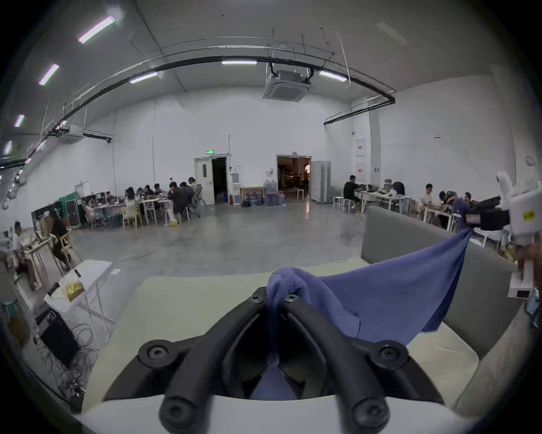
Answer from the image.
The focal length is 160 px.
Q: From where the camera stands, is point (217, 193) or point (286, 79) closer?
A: point (286, 79)
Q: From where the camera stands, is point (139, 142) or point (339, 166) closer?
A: point (139, 142)
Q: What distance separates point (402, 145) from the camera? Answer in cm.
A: 451 cm
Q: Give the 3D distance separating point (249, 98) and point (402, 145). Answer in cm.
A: 640 cm
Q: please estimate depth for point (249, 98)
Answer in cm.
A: 532 cm
